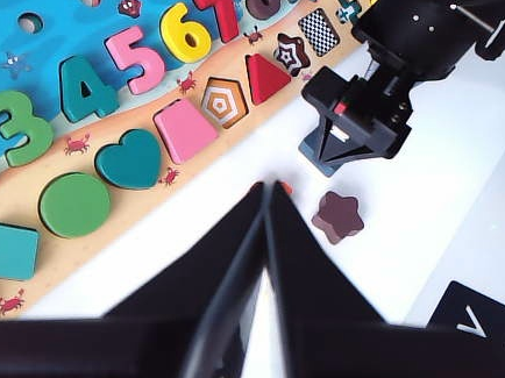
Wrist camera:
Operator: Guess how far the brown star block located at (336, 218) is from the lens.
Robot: 0.362m
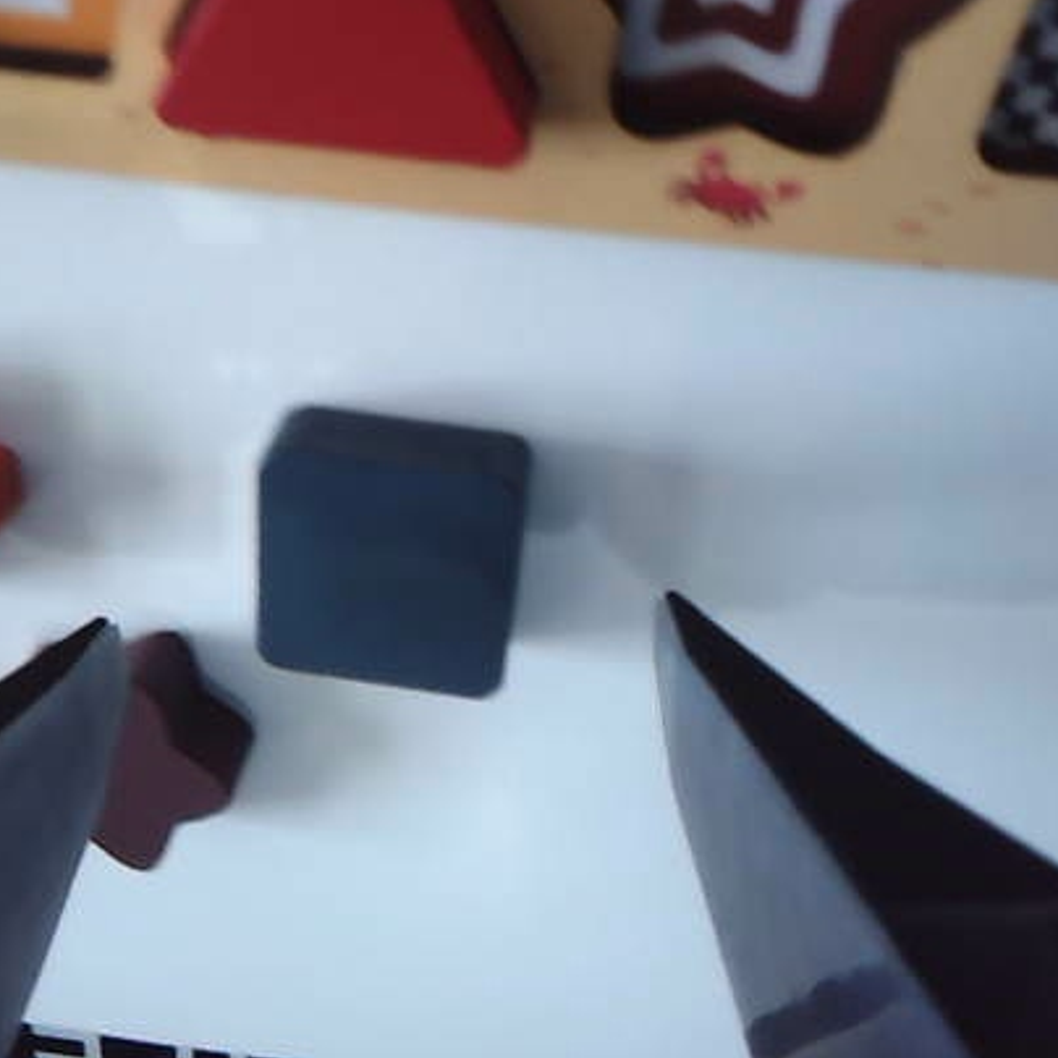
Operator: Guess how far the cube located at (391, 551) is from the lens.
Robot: 0.145m
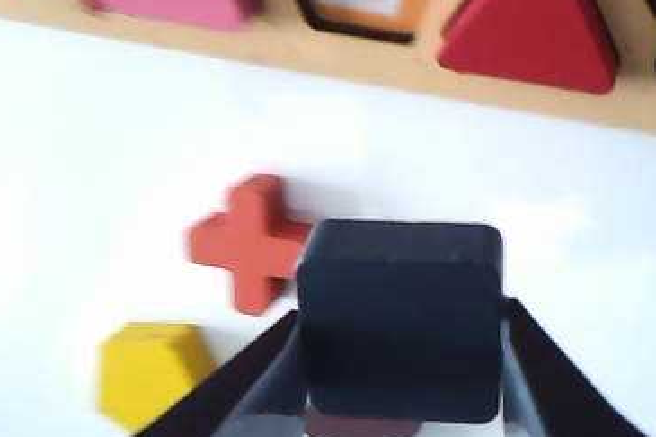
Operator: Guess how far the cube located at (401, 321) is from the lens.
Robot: 0.119m
